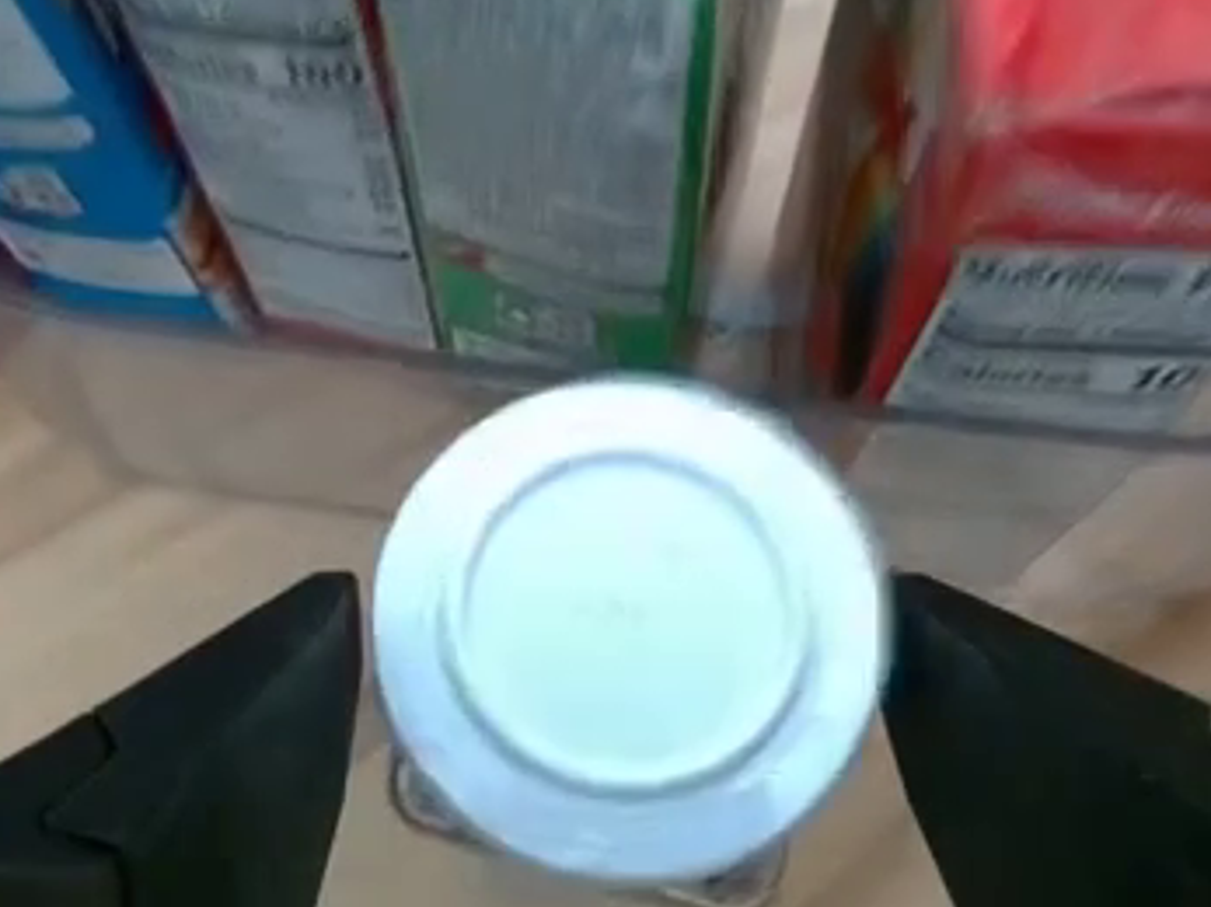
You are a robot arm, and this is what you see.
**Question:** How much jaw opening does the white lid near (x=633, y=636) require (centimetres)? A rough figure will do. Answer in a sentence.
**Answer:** Width-wise, the white lid near (x=633, y=636) comes in at 4 centimetres.

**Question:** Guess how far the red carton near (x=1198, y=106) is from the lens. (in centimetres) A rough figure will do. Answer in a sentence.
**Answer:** The depth of the red carton near (x=1198, y=106) is 10 centimetres.

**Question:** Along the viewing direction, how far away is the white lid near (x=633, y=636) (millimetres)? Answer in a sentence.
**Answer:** In camera coordinates, the white lid near (x=633, y=636) has a depth of 97 millimetres.

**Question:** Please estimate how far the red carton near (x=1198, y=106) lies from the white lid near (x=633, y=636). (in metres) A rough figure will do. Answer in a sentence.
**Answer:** The vector from the red carton near (x=1198, y=106) to the white lid near (x=633, y=636) has a length of 0.07 metres.

